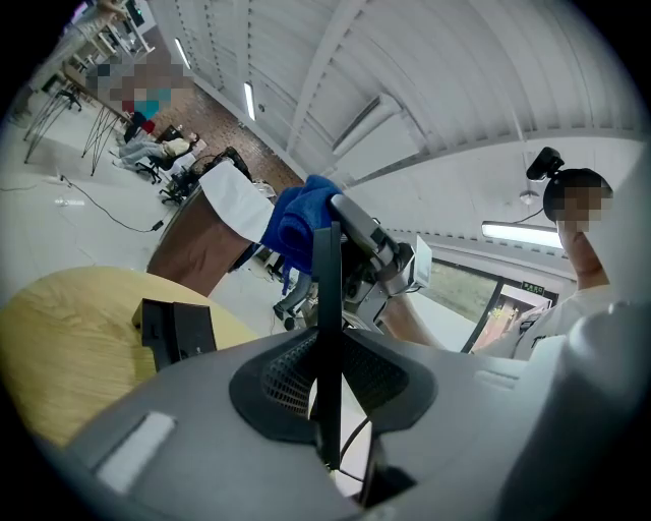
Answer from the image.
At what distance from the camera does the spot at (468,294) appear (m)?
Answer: about 2.028 metres
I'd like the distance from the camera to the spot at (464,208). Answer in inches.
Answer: about 68.8 inches
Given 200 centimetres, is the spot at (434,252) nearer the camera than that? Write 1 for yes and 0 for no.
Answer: 0
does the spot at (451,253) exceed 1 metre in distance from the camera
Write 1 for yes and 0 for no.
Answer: 1
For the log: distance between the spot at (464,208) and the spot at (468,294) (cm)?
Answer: about 144.2 centimetres
